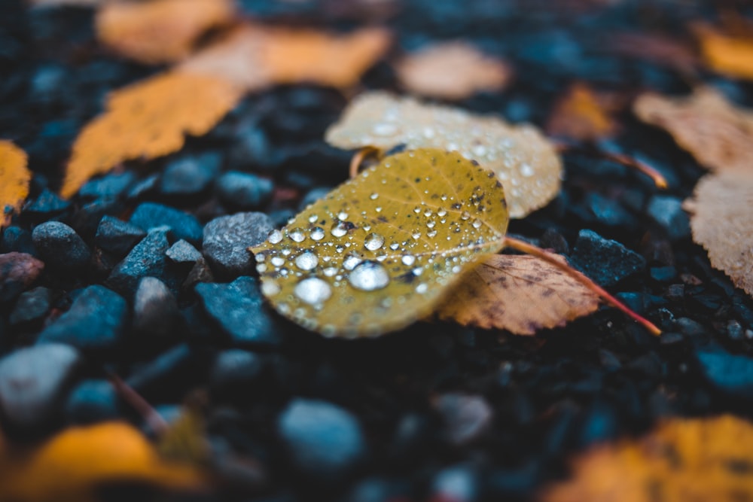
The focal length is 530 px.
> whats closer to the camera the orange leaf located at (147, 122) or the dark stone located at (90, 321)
The nearer one is the dark stone.
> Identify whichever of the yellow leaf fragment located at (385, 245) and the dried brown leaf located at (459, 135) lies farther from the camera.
It would be the dried brown leaf.
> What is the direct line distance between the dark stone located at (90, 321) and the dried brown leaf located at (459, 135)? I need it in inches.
Looks like 3 in.
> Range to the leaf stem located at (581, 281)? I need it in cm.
I'd say 10 cm.
